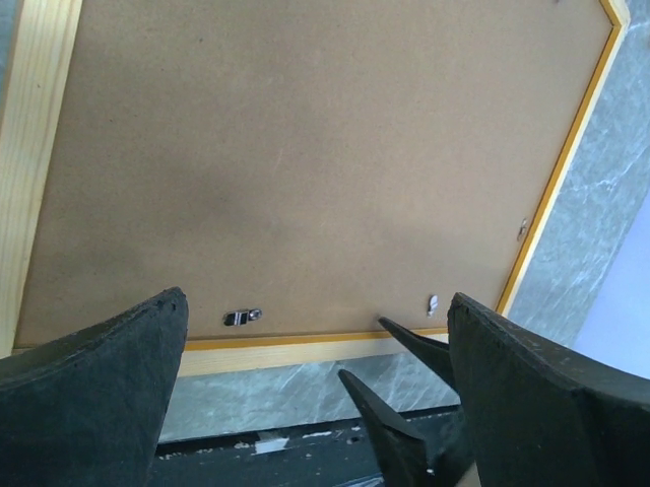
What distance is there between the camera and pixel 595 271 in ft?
2.185

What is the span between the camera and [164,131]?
0.585 feet

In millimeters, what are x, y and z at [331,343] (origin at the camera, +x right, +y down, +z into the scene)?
(5, 67, 291)

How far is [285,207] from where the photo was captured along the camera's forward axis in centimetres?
23.1

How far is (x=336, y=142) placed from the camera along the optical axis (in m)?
0.237

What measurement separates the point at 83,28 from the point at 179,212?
0.077 m

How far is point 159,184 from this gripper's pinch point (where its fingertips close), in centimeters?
8.7

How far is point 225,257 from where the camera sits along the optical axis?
219mm

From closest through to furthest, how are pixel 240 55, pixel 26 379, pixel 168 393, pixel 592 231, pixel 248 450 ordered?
pixel 26 379
pixel 168 393
pixel 240 55
pixel 248 450
pixel 592 231

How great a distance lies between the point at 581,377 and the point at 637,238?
0.838 m

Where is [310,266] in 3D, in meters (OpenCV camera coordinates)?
(-0.008, 0.013, 0.257)

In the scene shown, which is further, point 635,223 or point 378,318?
point 635,223

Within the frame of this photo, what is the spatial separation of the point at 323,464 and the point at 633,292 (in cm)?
65.8

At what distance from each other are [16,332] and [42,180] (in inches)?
2.41

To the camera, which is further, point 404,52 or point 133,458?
point 404,52

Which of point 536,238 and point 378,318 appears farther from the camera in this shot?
point 536,238

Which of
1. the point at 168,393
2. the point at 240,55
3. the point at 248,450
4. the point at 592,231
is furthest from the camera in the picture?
the point at 592,231

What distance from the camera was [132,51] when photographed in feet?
0.529

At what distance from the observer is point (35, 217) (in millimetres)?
161

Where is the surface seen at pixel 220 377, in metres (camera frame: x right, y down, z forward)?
(-0.061, 0.079, 0.257)

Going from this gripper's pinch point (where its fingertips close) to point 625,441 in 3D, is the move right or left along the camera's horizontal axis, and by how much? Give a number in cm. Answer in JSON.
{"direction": "right", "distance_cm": 4.2}

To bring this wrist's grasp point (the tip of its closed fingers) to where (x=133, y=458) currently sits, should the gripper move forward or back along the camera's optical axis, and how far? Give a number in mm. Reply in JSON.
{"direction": "back", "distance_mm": 40}

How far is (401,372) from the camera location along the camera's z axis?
0.389 m

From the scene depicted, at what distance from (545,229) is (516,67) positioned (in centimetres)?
22.9

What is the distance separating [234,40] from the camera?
18.3 cm

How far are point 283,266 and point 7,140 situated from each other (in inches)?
5.36

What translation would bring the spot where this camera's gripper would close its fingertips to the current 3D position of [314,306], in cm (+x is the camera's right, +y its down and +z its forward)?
(-0.4, 2.1, 12.2)
